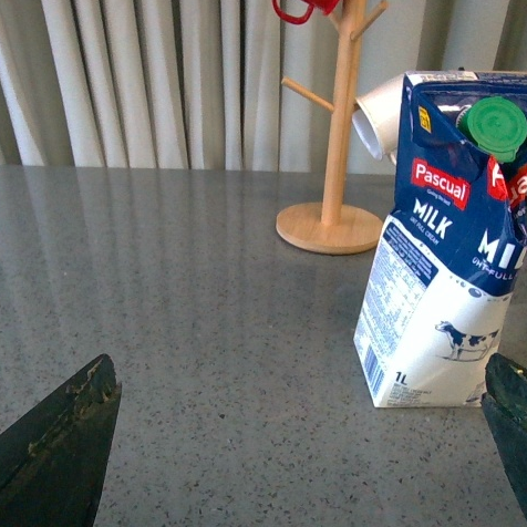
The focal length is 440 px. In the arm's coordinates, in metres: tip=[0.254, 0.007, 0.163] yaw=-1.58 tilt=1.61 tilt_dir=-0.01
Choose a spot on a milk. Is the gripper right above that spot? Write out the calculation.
Milk: at (452, 245)
Where the gripper would land: below the image
Error right in the image: about 0.098 m
Error up in the image: about 0.131 m
Image right, in the arm's axes = (cos(yaw), sin(yaw)) = (cos(-1.58), sin(-1.58)) = (-0.009, -1.000)
Image up, in the arm's axes = (-sin(yaw), cos(yaw)) = (1.000, -0.009)
Move = error right * image right + error up * image up = 0.098 * (-0.009, -1.000) + 0.131 * (1.000, -0.009) = (0.130, -0.099) m
New position = tip + move = (0.254, 0.007) + (0.130, -0.099) = (0.384, -0.092) m
Distance to move = sqrt(0.130^2 + (-0.099)^2) = 0.163 m
Lined up (within 0.02 m)? 0.163 >= 0.02, so no
